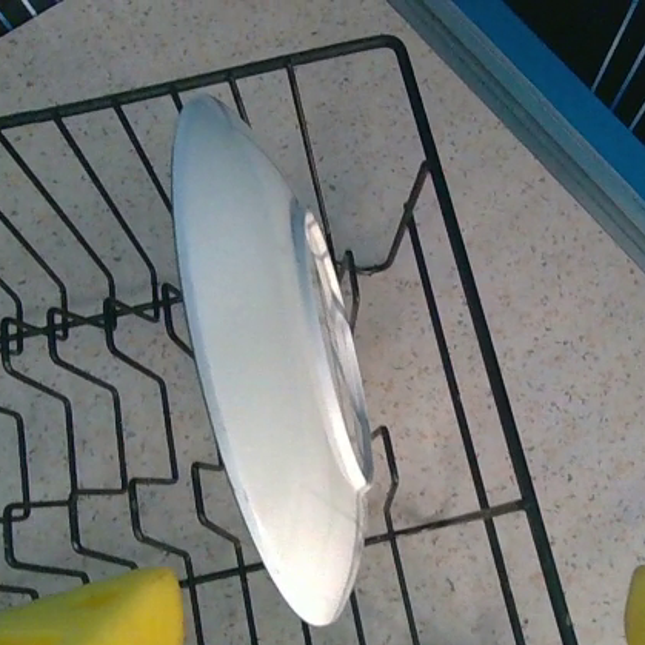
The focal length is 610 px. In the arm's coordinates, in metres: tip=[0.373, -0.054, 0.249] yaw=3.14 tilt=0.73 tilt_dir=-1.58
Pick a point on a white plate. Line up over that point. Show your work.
White plate: at (262, 354)
Going straight down, the gripper lands at: (401, 561)
Offset right in the picture ≈ -0.036 m
Offset up in the picture ≈ 0.057 m
Picture right, in the arm's axes = (cos(yaw), sin(yaw)) = (cos(3.14), sin(3.14)) = (-1.000, 0.002)
Picture up, in the arm's axes = (-sin(yaw), cos(yaw)) = (-0.002, -1.000)
Move = offset right · picture right + offset up · picture up = -0.036 · (-1.000, 0.002) + 0.057 · (-0.002, -1.000) = (0.036, -0.057) m
Goal = tip + move = (0.373, -0.054) + (0.036, -0.057) = (0.409, -0.111) m
Distance to move = √(0.036² + (-0.057)²) = 0.067 m
Already lined up (within 0.02 m)? 0.067 ≥ 0.02, so no
